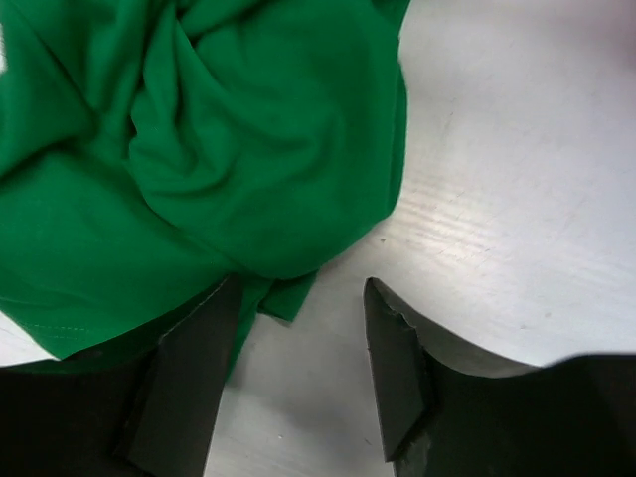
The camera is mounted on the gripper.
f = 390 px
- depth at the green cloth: 136 millimeters
